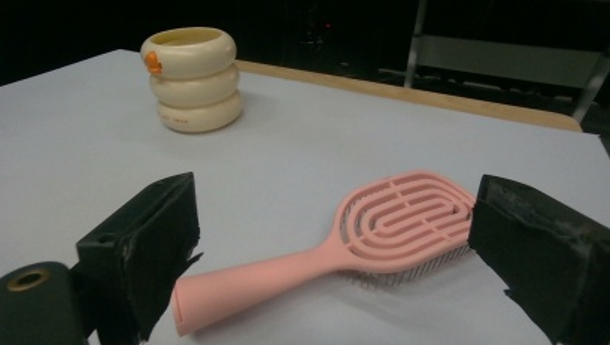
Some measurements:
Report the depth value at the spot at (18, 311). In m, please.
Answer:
0.051 m
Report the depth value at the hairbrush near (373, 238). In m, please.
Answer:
0.207 m
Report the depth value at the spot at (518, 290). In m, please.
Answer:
0.077 m
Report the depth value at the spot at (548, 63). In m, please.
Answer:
1.375 m
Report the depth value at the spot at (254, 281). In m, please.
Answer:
0.182 m
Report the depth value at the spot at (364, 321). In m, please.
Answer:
0.195 m
